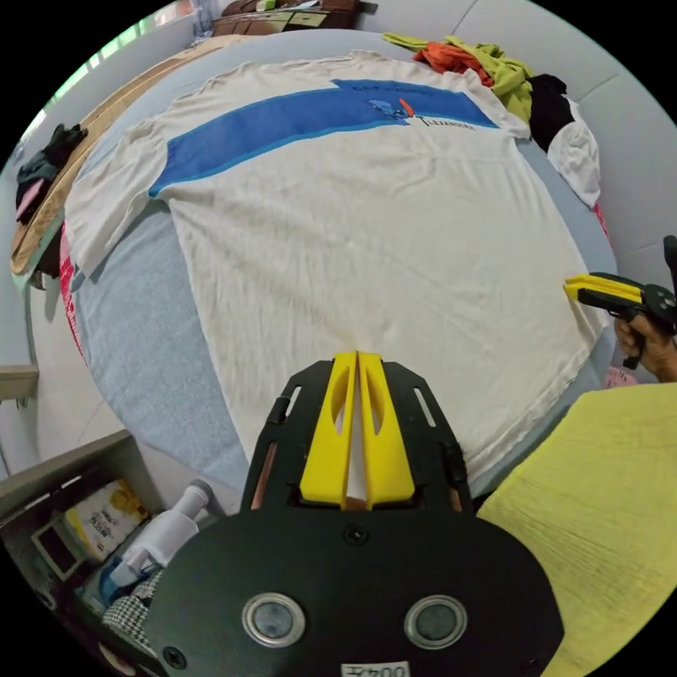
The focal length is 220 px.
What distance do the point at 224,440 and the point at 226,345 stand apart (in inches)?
3.26

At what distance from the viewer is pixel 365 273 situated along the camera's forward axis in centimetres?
19.6

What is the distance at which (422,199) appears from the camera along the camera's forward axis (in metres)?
0.21

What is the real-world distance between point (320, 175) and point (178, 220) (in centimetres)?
15.4

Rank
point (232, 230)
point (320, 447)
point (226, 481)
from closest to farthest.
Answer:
point (320, 447) < point (226, 481) < point (232, 230)

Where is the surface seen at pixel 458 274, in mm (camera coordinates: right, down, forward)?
(123, -69, 208)

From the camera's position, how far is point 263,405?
174 millimetres

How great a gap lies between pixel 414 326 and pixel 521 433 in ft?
0.65

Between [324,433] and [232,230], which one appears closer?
[324,433]

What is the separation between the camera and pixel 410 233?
206mm

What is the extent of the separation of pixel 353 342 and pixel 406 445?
0.408ft

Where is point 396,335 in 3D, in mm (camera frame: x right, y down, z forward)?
(51, -3, 193)

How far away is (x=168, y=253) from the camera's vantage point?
180mm

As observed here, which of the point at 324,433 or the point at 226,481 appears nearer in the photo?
the point at 324,433

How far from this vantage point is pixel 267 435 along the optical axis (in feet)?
0.24

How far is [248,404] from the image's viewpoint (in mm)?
173

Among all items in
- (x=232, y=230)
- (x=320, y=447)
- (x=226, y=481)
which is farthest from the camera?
(x=232, y=230)

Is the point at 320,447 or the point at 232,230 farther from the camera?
the point at 232,230

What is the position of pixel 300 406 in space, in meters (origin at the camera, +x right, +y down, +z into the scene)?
(-0.015, 0.027, 0.086)

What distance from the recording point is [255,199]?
193mm

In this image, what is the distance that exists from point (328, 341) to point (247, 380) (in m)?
0.07

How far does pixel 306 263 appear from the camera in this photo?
0.19 m

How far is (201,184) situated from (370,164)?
0.19 metres
